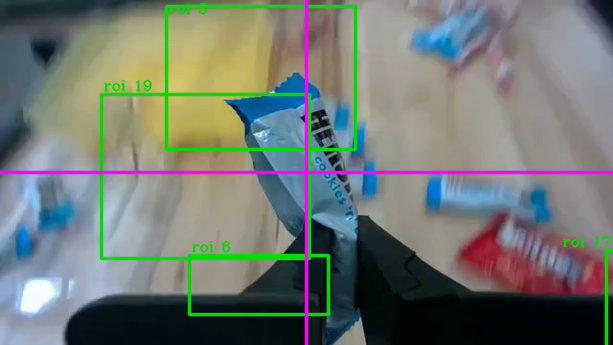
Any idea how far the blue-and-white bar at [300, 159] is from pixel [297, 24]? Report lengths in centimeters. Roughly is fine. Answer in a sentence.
The distance separating the blue-and-white bar at [300, 159] and pixel [297, 24] is roughly 44 cm.
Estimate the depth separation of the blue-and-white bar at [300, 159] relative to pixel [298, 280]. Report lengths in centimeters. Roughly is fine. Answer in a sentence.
Behind pixel [298, 280], at a greater camera distance, sits the blue-and-white bar at [300, 159], by 3 cm.
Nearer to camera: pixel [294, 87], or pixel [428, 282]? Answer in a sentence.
Of pixel [428, 282] and pixel [294, 87], the one nearer the lens is pixel [428, 282].
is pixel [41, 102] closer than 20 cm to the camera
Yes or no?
no
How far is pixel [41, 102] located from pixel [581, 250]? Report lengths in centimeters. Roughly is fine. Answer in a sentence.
Pixel [41, 102] and pixel [581, 250] sit about 53 cm from each other.
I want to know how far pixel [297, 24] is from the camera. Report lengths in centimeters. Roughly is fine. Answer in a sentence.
The depth of pixel [297, 24] is 47 cm.
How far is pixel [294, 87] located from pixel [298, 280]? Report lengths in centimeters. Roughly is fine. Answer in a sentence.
In the real scene, pixel [294, 87] and pixel [298, 280] are separated by 7 cm, point to point.
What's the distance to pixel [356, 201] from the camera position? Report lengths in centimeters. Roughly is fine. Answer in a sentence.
Relative to the camera, pixel [356, 201] sits at a depth of 29 cm.
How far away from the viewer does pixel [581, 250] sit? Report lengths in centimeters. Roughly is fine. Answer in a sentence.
The camera sees pixel [581, 250] at a depth of 22 cm.
